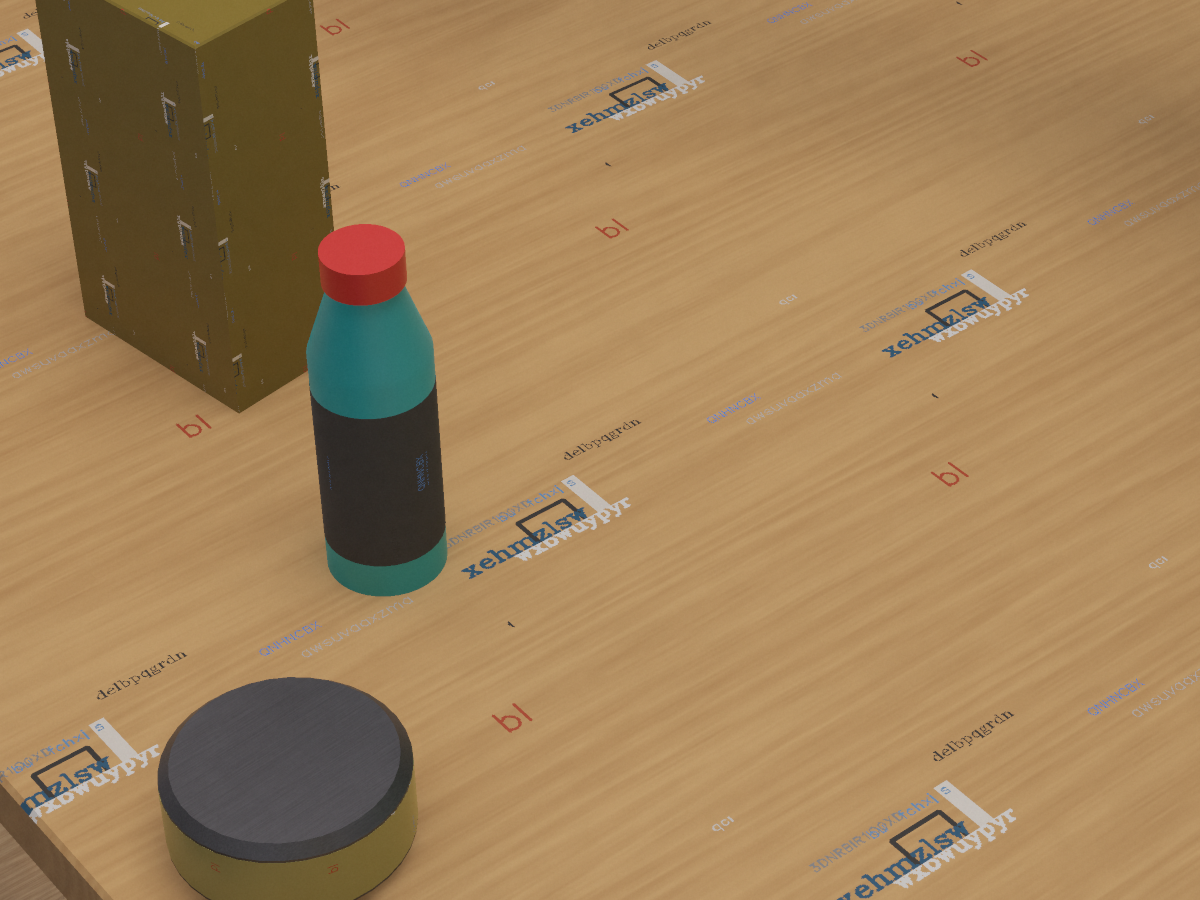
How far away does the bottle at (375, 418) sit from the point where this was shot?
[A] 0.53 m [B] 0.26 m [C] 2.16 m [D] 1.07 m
[D]
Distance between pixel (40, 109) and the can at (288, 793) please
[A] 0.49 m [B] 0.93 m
[A]
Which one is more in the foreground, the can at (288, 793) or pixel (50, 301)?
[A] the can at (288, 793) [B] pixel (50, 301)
[A]
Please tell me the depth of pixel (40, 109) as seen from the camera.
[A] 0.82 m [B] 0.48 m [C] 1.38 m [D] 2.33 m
[C]
